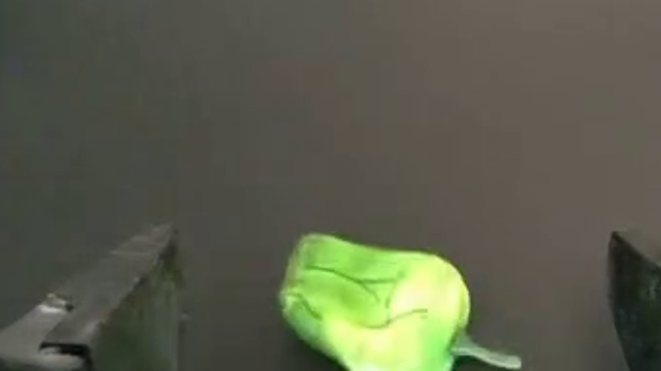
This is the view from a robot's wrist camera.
Is pixel (x=479, y=356) less than 91 millimeters from the camera? Write 1 for yes and 0 for no. 0
Guess how far pixel (x=420, y=12) is from the lens. about 175 millimeters
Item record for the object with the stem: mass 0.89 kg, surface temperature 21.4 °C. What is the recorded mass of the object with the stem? Its recorded mass is 0.89 kg.
Does the camera see pixel (x=475, y=195) from a shorter distance than the green pepper at (x=376, y=319)? Write 1 for yes and 0 for no. 0
If you measured straight from the green pepper at (x=376, y=319) to pixel (x=535, y=28) with a ruler, what would you get? about 90 millimeters
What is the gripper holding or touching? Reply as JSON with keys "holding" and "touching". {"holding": null, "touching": null}
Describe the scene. A bright green object that looks like a bell pepper, with a pale stem and dark lines on it, lies on a plain grey-brown surface. Two dark gripper jaws show at the lower left and right edges. The rest of the surface looks empty.
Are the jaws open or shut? The jaws are open.
